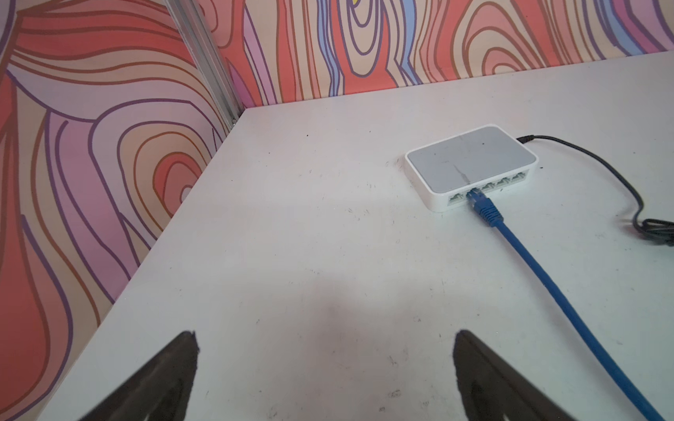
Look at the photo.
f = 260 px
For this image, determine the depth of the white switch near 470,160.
Roughly 260 millimeters from the viewpoint.
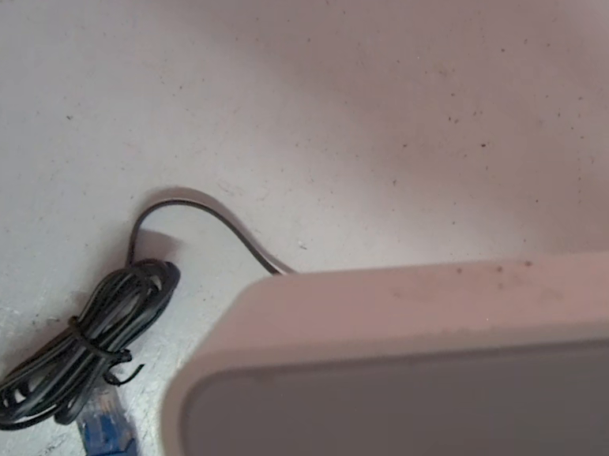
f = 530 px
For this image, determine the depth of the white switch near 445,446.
Roughly 59 millimeters from the viewpoint.
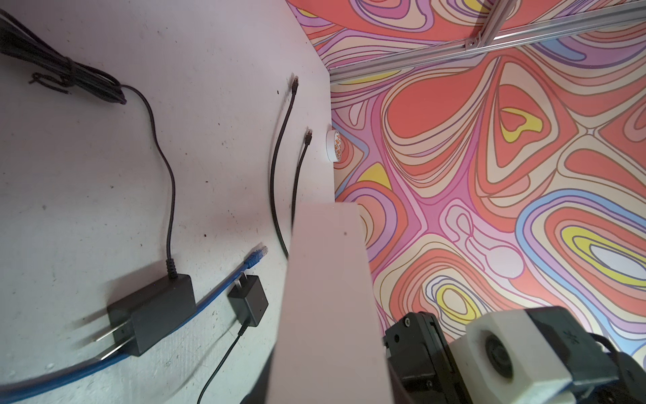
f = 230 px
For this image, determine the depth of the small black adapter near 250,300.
Roughly 273 millimeters from the viewpoint.
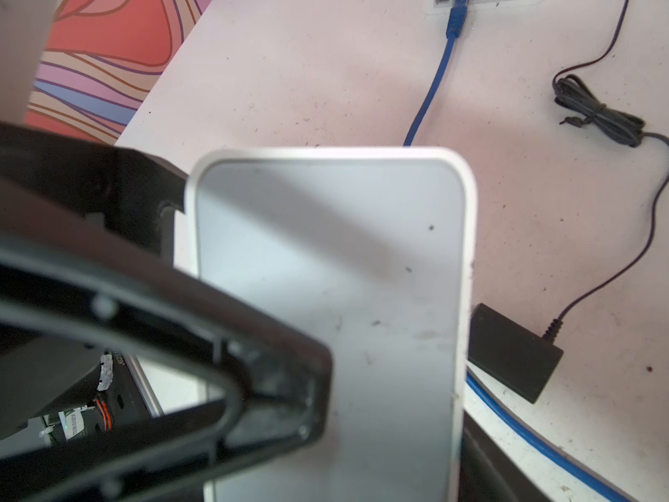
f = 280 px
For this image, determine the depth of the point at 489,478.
Roughly 64 millimeters from the viewpoint.
